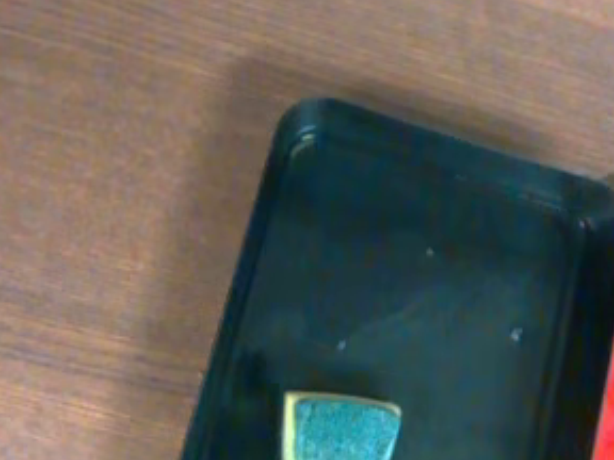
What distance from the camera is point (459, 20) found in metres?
0.403

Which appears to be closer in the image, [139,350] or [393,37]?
[139,350]

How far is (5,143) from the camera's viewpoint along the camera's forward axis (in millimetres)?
362

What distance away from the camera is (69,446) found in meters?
0.335

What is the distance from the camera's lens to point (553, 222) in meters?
0.376

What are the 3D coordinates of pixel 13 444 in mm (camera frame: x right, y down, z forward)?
(-140, 102, 333)

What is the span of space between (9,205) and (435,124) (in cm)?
23.0

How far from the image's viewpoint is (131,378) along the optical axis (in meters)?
0.344

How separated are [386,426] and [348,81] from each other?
0.188 metres

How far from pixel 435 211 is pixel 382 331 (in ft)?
0.232

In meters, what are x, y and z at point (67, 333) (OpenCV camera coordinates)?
(-0.118, 0.051, 0.346)

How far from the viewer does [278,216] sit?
0.364 metres

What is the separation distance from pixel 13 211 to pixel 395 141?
0.198 meters

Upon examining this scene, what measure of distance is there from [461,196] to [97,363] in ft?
0.682

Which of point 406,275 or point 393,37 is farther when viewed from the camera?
point 393,37

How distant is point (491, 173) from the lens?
0.366m

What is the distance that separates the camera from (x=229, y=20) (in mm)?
389

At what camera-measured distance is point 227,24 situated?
1.273ft

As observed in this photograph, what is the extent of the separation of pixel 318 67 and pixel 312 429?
0.642 feet

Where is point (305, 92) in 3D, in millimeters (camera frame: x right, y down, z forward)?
(0, -76, 384)

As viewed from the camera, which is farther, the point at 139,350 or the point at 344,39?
the point at 344,39
